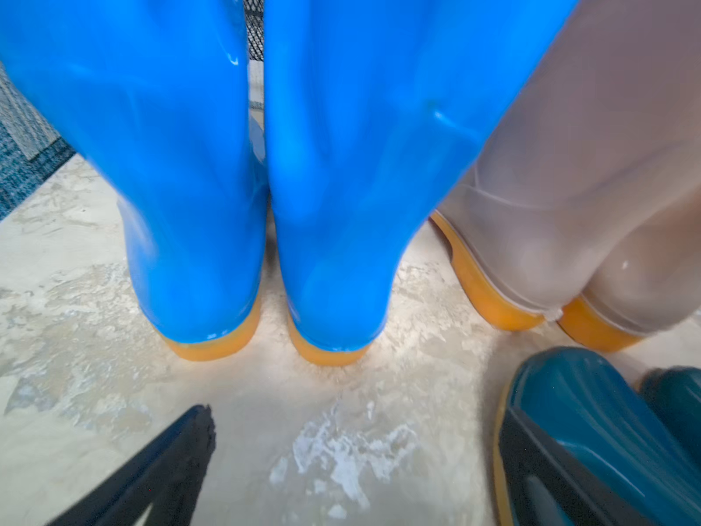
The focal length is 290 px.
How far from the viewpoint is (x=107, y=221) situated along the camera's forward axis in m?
0.23

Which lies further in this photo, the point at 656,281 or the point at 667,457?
the point at 656,281

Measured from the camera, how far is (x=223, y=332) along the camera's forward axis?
0.513ft

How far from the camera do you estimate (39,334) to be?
17.3 centimetres

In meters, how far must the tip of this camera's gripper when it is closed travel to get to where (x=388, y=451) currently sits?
0.08

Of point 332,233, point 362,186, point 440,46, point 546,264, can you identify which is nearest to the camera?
point 440,46

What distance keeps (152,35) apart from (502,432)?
0.450 feet

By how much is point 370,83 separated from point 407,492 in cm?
16.8

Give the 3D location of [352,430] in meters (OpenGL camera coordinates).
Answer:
(0.001, -0.085, -0.161)

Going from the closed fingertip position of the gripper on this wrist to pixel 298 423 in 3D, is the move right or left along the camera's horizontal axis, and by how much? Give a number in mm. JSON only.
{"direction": "left", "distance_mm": 30}

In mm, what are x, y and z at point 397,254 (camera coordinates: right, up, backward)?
(18, 3, -115)

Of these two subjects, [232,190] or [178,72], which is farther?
[232,190]

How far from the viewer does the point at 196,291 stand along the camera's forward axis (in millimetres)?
131

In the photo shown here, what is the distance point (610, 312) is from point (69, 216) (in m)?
0.40

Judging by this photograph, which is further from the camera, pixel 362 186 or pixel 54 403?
pixel 54 403

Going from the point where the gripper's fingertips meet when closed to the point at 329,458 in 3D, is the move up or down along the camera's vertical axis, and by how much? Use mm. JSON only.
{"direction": "down", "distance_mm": 45}

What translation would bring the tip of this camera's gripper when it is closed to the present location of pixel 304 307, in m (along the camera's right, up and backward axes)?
(-0.025, 0.028, -0.049)

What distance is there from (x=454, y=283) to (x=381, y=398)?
0.11m

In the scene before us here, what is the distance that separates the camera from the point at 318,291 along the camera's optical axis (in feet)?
0.44

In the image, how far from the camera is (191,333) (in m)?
0.15

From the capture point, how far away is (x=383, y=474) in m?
0.15

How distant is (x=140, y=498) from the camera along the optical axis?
6.8 cm

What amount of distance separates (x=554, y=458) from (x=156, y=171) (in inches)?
4.95

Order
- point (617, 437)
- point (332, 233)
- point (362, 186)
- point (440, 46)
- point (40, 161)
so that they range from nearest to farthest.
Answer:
point (440, 46)
point (362, 186)
point (332, 233)
point (617, 437)
point (40, 161)

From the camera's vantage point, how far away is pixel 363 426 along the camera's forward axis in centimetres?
16.3

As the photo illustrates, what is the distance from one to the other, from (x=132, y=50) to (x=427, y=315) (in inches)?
7.78

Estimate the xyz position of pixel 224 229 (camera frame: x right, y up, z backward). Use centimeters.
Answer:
(-5.0, 1.3, -11.9)
